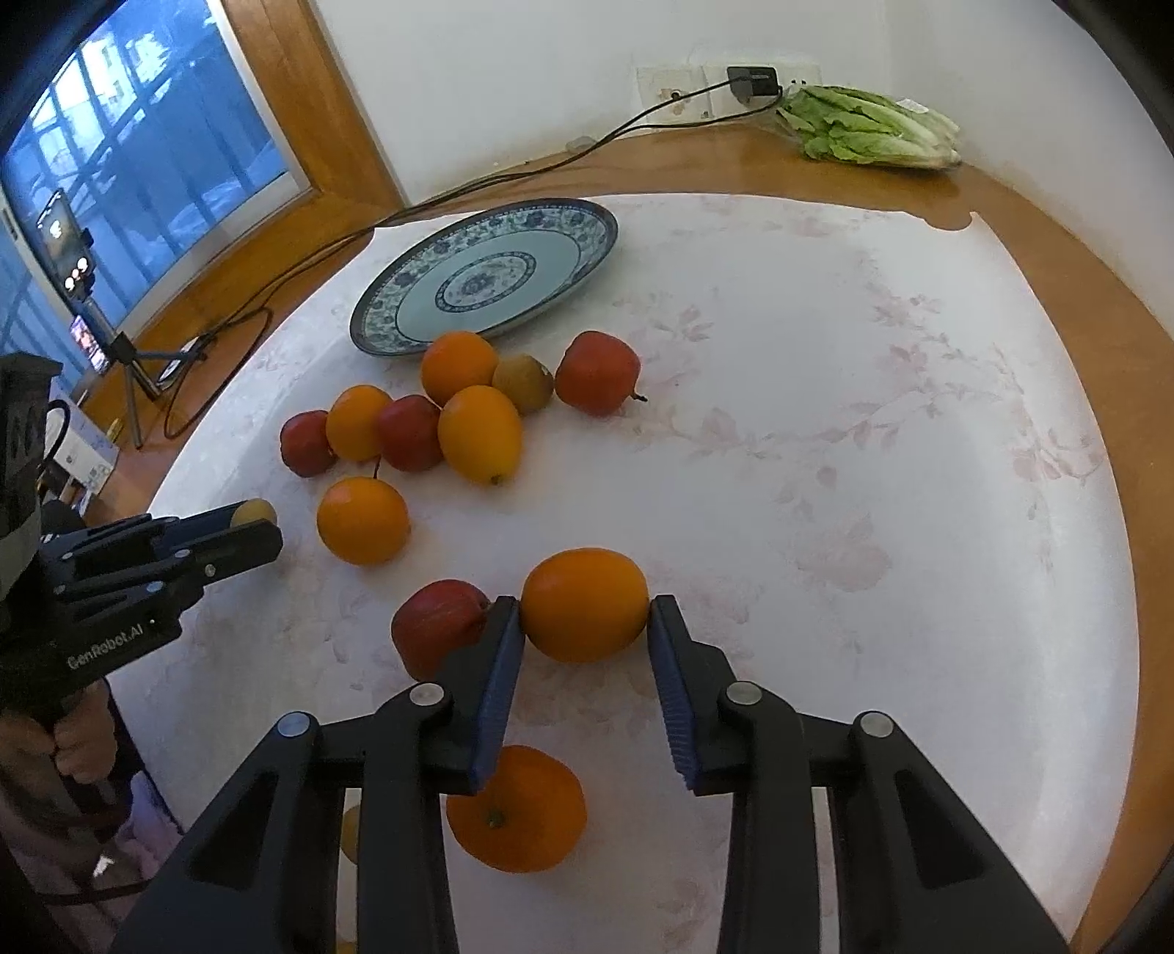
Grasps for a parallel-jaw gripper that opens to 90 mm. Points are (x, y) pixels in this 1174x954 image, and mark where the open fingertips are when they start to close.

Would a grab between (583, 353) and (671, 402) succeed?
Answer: Yes

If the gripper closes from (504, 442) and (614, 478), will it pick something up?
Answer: No

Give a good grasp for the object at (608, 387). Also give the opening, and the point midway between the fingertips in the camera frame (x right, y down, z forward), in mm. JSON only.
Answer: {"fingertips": [[566, 440], [648, 353]], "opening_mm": 53, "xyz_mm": [9, -39, 174]}

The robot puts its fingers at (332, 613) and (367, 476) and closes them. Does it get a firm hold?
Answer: Yes

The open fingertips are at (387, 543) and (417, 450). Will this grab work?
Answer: No

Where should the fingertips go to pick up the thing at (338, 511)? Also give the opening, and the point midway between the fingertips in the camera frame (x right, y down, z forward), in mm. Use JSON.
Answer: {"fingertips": [[363, 597], [393, 482]], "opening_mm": 51, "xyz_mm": [-82, 17, 165]}

